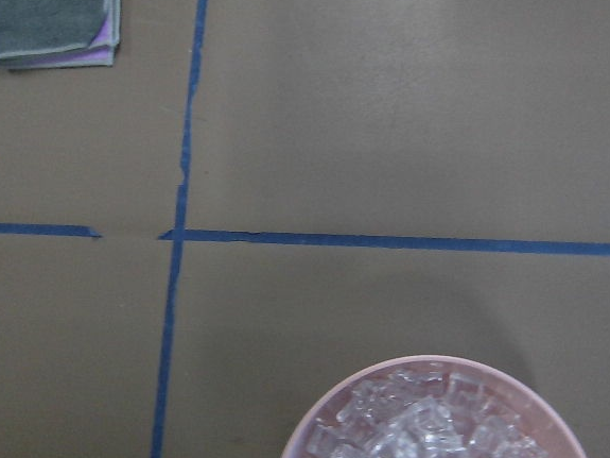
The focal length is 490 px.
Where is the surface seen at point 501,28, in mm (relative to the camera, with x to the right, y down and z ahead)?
(175, -179, 433)

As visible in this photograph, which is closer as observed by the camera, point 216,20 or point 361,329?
point 361,329

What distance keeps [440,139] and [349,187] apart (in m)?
0.090

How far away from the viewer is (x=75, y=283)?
1.482ft

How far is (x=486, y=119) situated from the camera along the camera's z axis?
424mm

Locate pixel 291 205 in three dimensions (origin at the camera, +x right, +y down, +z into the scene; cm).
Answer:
(-1.2, -2.1, 43.6)

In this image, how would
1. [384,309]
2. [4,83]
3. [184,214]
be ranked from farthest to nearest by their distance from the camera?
1. [4,83]
2. [184,214]
3. [384,309]

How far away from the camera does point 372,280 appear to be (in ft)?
1.372

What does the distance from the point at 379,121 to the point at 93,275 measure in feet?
0.963

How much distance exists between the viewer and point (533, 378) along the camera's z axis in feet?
1.286

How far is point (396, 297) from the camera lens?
1.357 ft

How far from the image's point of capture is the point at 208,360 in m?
0.427

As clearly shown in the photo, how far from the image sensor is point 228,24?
0.468 m

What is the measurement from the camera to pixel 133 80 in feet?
1.548

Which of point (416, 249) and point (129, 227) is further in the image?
point (129, 227)

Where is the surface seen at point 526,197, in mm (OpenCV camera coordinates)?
(187, -27, 411)

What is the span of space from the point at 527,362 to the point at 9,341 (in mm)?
455

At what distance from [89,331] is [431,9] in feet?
1.393

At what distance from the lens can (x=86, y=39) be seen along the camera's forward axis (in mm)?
476

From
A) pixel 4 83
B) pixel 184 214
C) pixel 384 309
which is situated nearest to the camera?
pixel 384 309

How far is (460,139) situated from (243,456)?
0.327 meters

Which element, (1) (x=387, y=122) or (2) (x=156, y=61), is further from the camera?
(2) (x=156, y=61)

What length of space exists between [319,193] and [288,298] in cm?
9.5
